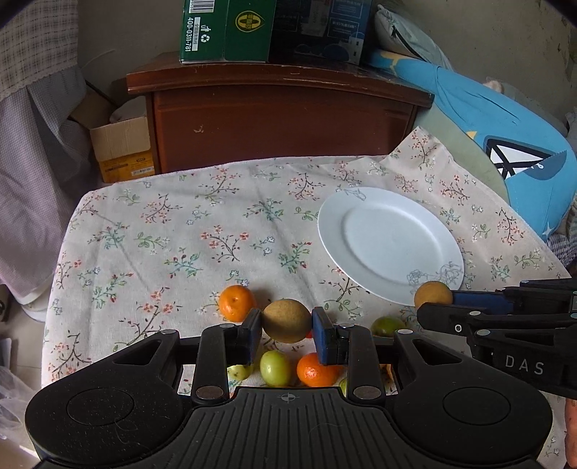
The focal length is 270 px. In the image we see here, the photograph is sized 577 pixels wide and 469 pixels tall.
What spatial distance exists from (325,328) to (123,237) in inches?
10.94

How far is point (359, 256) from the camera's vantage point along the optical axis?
303 millimetres

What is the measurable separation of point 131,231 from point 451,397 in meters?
0.340

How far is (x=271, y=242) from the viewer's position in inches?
11.96

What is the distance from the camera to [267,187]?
0.374m

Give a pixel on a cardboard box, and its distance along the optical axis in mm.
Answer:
(120, 148), 416 mm

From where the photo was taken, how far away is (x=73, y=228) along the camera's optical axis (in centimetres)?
27.3

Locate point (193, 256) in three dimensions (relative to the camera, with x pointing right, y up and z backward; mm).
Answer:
(-103, -8, -277)

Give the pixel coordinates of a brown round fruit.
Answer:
(286, 320)

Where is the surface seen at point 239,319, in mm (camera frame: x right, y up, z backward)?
(-43, -60, -224)

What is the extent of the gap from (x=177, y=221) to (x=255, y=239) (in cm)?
10.3

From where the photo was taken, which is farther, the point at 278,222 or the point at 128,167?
the point at 128,167

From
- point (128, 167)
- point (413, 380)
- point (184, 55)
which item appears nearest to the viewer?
point (413, 380)

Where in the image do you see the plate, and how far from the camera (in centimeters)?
(388, 245), 32.5 centimeters

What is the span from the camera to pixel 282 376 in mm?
187

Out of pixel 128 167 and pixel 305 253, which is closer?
pixel 305 253

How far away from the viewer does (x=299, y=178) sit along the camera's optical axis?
389 millimetres

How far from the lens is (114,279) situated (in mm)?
240

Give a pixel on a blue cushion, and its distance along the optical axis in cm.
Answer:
(505, 144), 27.8 cm

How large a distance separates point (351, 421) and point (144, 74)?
0.377 m

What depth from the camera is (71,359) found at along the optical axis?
0.550ft
